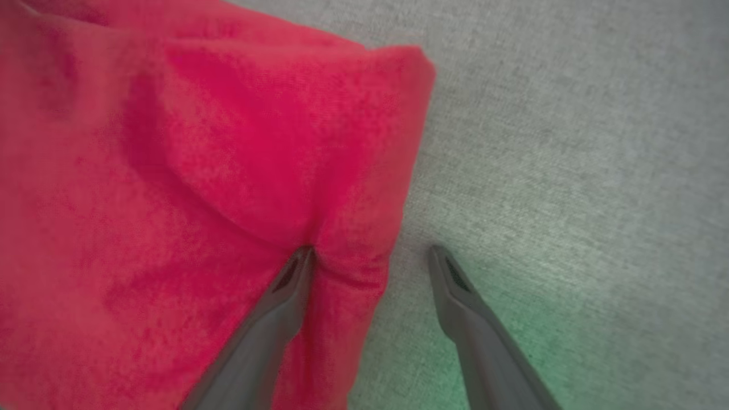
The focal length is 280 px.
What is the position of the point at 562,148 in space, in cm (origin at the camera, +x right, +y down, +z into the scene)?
(6.7, -1.9, 9.5)

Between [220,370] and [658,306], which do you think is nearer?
[220,370]

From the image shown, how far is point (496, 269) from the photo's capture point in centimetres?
9.4

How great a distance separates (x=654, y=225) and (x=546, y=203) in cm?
3.6

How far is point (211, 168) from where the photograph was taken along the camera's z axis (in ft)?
0.332

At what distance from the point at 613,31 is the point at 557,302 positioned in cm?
9.9

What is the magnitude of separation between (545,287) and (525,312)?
10mm

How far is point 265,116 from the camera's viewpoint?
0.326 ft

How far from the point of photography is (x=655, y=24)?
9.8 cm

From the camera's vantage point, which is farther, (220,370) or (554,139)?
(554,139)

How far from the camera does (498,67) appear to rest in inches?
3.93

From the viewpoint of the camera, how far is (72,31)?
111 millimetres

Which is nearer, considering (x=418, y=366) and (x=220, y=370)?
(x=220, y=370)

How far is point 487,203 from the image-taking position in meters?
0.096

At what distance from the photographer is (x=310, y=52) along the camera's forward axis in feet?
0.309

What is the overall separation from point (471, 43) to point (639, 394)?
0.432 ft

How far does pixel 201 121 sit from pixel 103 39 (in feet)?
0.190

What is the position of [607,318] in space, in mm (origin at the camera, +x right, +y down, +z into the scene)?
(79, 37, 89)

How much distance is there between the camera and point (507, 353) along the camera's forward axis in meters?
0.062

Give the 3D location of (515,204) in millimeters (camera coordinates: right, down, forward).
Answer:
(51, 0, 95)
